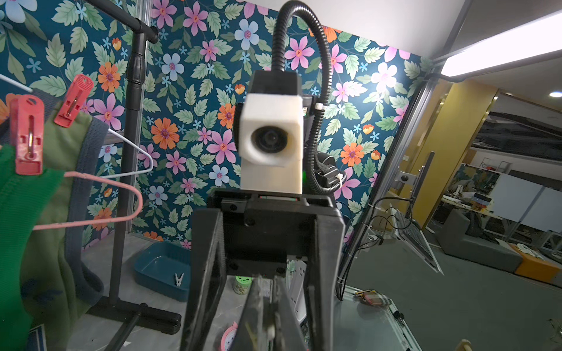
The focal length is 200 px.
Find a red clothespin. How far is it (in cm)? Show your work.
Location: (80, 88)
Endpoints: (60, 125), (87, 76)
Span in pixels = √((87 − 60)² + (125 − 76)²) = 56 px
Real span ≈ 5.8 cm
Distance = focal length × real span / span in pixels = 200 × 5.8 / 56 = 20.7 cm
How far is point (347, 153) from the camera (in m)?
0.77
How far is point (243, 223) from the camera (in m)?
0.14
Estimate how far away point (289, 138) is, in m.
0.11
